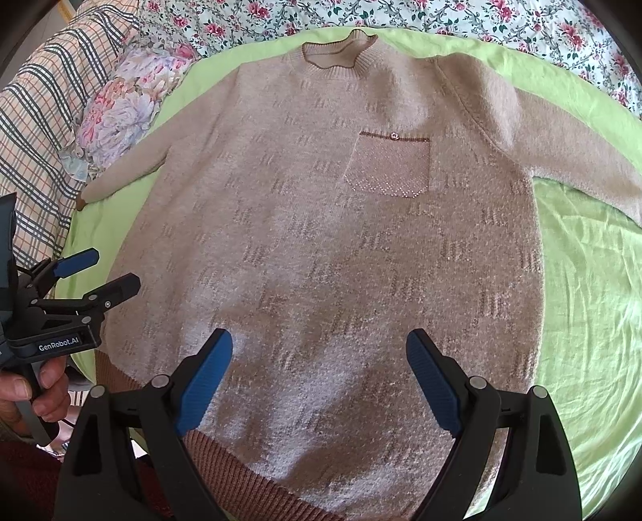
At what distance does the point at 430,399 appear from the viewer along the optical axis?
0.077 m

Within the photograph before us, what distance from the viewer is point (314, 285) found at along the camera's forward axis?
7.19 inches

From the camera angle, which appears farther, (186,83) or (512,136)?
(186,83)

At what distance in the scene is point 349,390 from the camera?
141 millimetres

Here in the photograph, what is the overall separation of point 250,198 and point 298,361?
0.157 m

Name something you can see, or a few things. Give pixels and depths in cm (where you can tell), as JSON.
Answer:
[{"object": "ribbed hem", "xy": [234, 475]}, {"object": "sparkly chest pocket", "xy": [389, 166], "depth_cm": 20.5}, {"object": "beige knitted sweater", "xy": [321, 240], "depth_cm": 19.7}, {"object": "plaid blanket", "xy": [36, 120]}, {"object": "green sheet", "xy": [594, 320]}]

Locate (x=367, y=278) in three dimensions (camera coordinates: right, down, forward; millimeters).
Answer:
(34, 10, 171)

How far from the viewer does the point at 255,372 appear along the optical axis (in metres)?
0.164

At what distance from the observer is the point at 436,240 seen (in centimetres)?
16.4

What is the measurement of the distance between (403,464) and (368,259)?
0.468 feet

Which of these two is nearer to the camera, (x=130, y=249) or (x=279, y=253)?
(x=279, y=253)

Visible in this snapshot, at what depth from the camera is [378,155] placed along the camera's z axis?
213mm

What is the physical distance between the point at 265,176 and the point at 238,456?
252 millimetres

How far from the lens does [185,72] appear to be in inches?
15.94

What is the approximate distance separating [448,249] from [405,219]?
0.137 ft

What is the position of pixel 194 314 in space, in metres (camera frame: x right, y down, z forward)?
(-0.109, 0.044, 0.192)

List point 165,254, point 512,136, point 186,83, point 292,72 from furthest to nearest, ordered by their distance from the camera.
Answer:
point 186,83
point 292,72
point 165,254
point 512,136

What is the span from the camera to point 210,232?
0.222 meters
